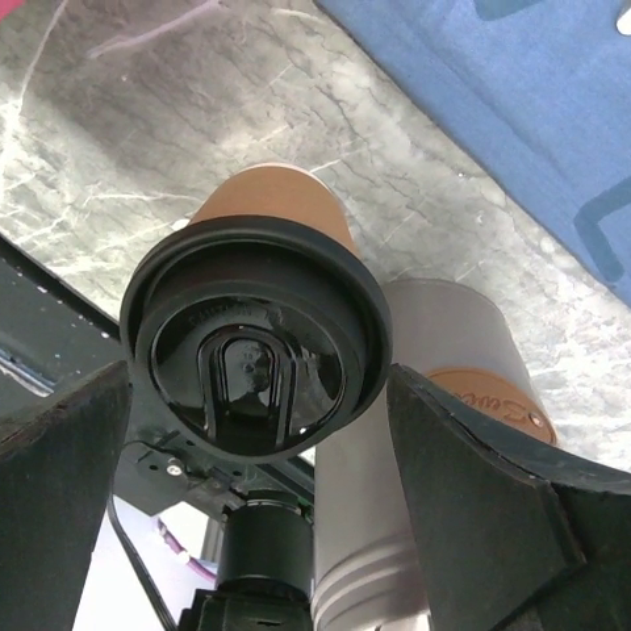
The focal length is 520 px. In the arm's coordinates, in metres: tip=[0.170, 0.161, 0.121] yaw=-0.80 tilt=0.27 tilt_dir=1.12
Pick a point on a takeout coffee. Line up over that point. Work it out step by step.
Takeout coffee: pixel (259, 337)
Going straight down, the gripper lands at: (259, 357)
Offset right in the picture ≈ 0.001 m
Offset up in the picture ≈ 0.009 m
Picture right, in the arm's axes = (cos(yaw), sin(yaw)) = (cos(-0.80), sin(-0.80)) = (0.697, -0.717)
Picture up, in the arm's axes = (-sin(yaw), cos(yaw)) = (0.717, 0.697)
Move = offset right × picture right + offset up × picture up = 0.001 × (0.697, -0.717) + 0.009 × (0.717, 0.697) = (0.007, 0.006) m
Goal = tip + move = (0.170, 0.161) + (0.007, 0.006) = (0.177, 0.167) m
Length of the move = √(0.007² + 0.006²) = 0.009 m
Lined up already (within 0.02 m)? 0.009 < 0.02, so yes
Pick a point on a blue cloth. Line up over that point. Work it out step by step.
Blue cloth: pixel (502, 105)
Going straight down, the gripper lands at: (259, 357)
Offset right in the picture ≈ 0.085 m
Offset up in the picture ≈ 0.051 m
Picture right, in the arm's axes = (cos(yaw), sin(yaw)) = (cos(-0.80), sin(-0.80)) = (0.697, -0.717)
Picture up, in the arm's axes = (-sin(yaw), cos(yaw)) = (0.717, 0.697)
Move = offset right × picture right + offset up × picture up = 0.085 × (0.697, -0.717) + 0.051 × (0.717, 0.697) = (0.096, -0.025) m
Goal = tip + move = (0.170, 0.161) + (0.096, -0.025) = (0.266, 0.136) m
Length of the move = √(0.096² + (-0.025)²) = 0.099 m
Lined up already (within 0.02 m)? 0.099 ≥ 0.02, so no
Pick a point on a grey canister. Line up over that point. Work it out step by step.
Grey canister: pixel (442, 326)
Going straight down, the gripper lands at: (259, 357)
Offset right in the picture ≈ 0.071 m
Offset up in the picture ≈ -0.033 m, after correcting for the viewing angle (in raw pixels, the point is above the landing spot)
Picture right, in the arm's axes = (cos(yaw), sin(yaw)) = (cos(-0.80), sin(-0.80)) = (0.697, -0.717)
Picture up, in the arm's axes = (-sin(yaw), cos(yaw)) = (0.717, 0.697)
Move = offset right × picture right + offset up × picture up = 0.071 × (0.697, -0.717) + (-0.033) × (0.717, 0.697) = (0.026, -0.074) m
Goal = tip + move = (0.170, 0.161) + (0.026, -0.074) = (0.196, 0.087) m
Length of the move = √(0.026² + (-0.074)²) = 0.078 m
Lined up already (within 0.02 m)? 0.078 ≥ 0.02, so no
